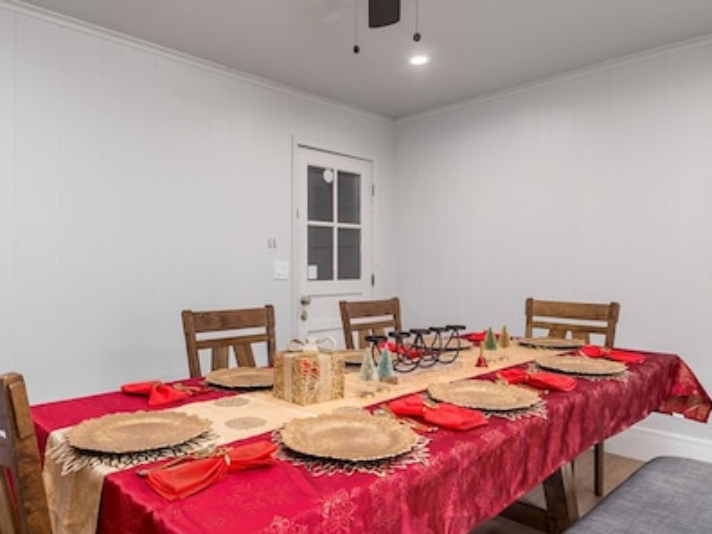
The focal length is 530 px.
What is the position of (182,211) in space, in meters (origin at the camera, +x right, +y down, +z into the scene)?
(-1.08, -0.34, 3.20)

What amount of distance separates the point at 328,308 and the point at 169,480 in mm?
3194

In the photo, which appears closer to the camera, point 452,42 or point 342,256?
point 452,42

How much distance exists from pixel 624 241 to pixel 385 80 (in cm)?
190

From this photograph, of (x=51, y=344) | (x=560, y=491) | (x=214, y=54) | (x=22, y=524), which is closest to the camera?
(x=22, y=524)

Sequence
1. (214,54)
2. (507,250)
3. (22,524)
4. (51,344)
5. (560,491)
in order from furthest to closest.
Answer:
(507,250) > (214,54) > (51,344) > (560,491) > (22,524)

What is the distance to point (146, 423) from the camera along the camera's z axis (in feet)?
4.06

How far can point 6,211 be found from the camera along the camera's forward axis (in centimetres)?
250

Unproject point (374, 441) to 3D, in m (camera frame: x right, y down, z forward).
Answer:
(0.04, 0.38, 1.13)

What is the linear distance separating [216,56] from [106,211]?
3.88 ft

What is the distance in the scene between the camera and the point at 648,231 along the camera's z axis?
3.36 m

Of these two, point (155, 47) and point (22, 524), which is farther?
point (155, 47)

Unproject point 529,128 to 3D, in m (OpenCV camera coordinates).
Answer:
(1.23, -0.98, 3.85)

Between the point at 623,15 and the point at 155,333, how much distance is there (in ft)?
10.1

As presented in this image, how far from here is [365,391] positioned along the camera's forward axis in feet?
5.15

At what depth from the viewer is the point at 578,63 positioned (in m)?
3.49

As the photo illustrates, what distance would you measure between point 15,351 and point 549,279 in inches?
129

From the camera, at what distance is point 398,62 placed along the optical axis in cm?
339

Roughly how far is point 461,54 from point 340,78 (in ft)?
2.73

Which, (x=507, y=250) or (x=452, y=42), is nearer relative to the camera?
(x=452, y=42)

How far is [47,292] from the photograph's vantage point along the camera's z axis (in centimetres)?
263

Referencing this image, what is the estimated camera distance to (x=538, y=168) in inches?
150

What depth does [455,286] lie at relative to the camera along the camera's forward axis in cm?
421
